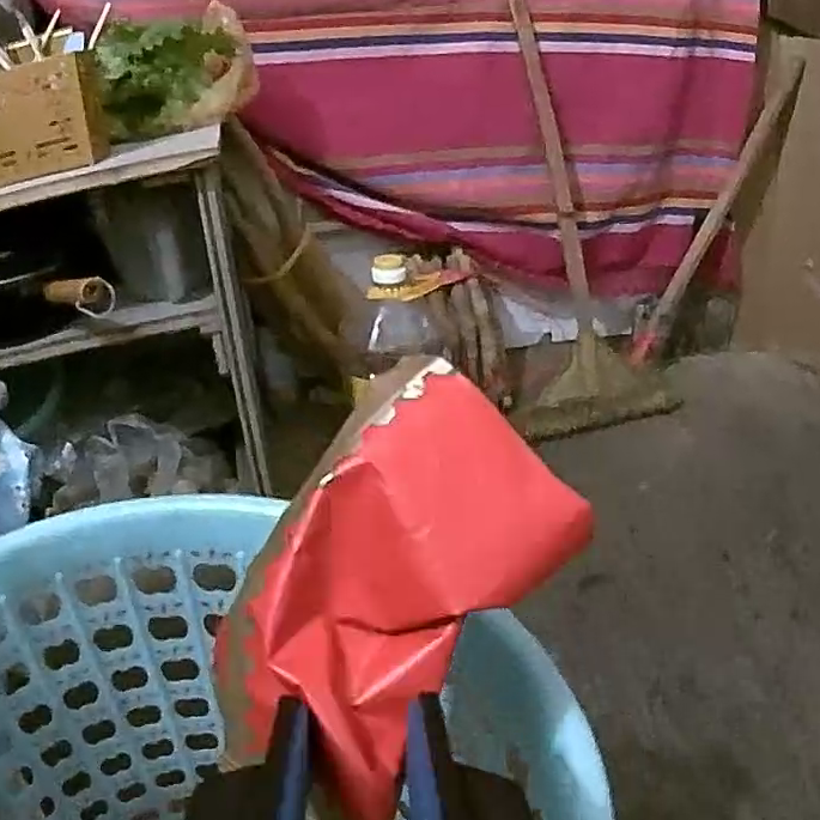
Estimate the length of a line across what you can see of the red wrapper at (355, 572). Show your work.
Real span ≈ 3.7 cm
Endpoints: (280, 520), (455, 643)
Apparent span = sqrt((455 - 280)^2 + (643 - 520)^2) = 214 px
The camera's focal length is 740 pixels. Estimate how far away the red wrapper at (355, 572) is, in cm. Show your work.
Distance from the camera = focal length * real span / apparent span = 740 * 3.7 / 214 = 12.8 cm
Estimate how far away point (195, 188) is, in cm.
69.6
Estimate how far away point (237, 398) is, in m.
0.85
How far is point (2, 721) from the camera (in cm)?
26.5
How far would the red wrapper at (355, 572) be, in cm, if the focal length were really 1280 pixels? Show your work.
Distance from the camera = focal length * real span / apparent span = 1280 * 3.7 / 214 = 22.1 cm
